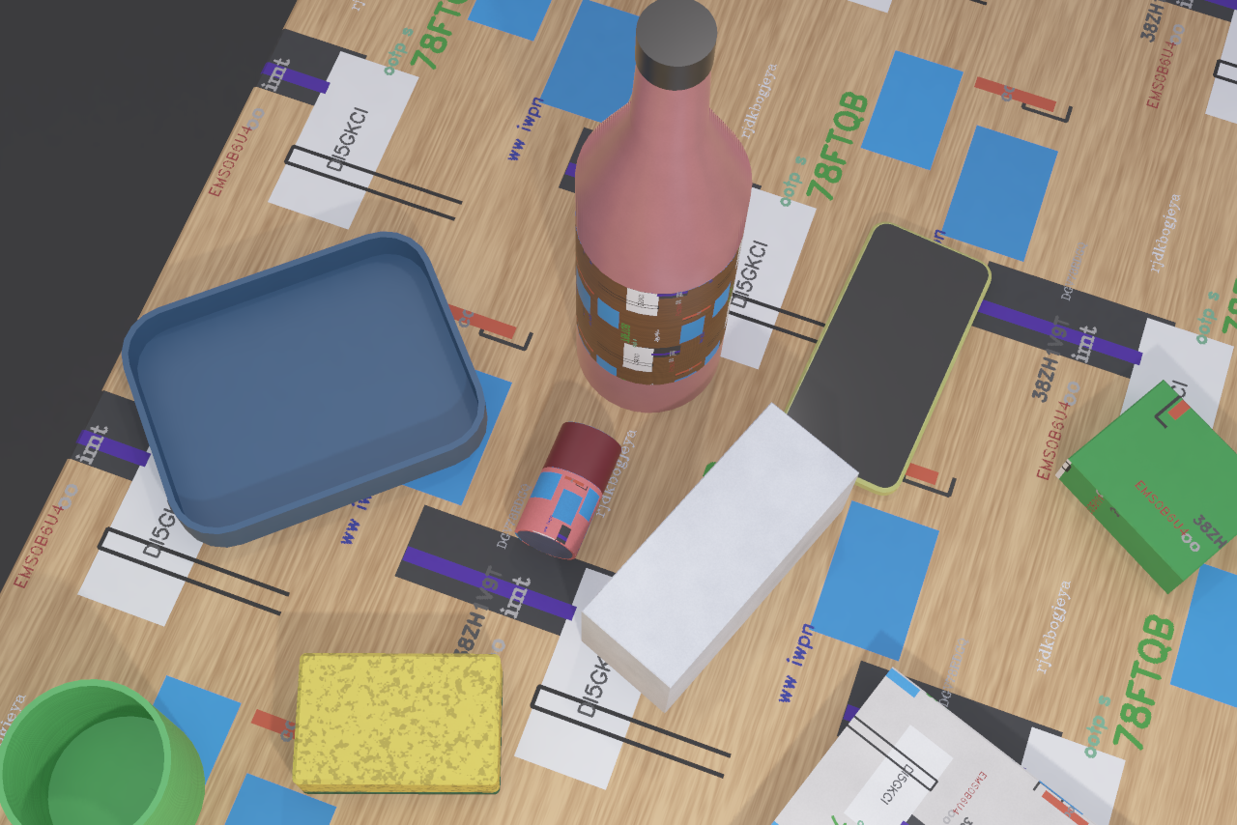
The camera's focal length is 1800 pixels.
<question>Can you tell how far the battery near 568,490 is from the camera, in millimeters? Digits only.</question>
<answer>879</answer>
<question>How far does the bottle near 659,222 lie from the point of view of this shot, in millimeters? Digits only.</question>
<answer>741</answer>
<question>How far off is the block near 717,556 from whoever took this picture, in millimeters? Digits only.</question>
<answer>839</answer>
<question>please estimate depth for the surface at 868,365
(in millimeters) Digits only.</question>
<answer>932</answer>
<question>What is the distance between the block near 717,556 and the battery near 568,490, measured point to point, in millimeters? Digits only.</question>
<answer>86</answer>
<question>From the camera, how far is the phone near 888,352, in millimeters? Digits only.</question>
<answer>935</answer>
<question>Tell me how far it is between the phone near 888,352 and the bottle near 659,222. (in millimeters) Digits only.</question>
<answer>235</answer>
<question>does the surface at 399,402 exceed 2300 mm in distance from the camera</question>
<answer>no</answer>
